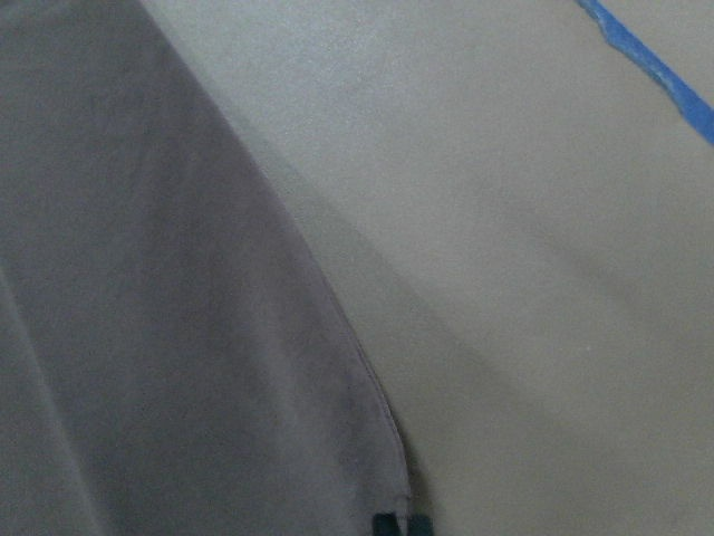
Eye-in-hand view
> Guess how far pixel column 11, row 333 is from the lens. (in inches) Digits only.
9
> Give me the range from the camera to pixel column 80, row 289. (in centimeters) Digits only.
23
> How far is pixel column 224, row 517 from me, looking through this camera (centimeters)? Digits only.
20
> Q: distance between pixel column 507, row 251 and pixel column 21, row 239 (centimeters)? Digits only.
22
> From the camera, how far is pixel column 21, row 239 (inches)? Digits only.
9
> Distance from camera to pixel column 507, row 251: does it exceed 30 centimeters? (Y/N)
N
